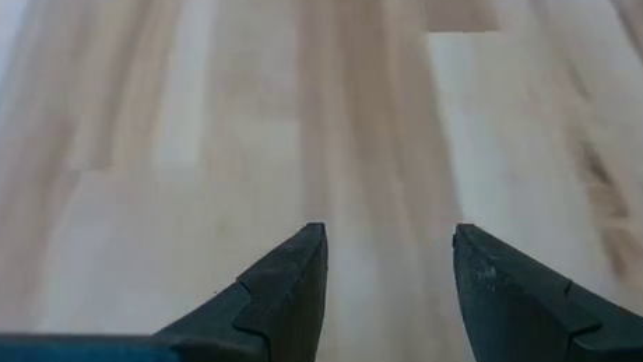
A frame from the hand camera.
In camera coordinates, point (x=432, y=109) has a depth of 6.6 inches.
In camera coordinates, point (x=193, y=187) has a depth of 6.1 inches.
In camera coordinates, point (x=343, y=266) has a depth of 5.6 inches.
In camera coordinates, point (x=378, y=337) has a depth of 5.2 inches.
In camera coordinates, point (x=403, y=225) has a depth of 5.8 inches.
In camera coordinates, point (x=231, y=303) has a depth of 2.7 inches.
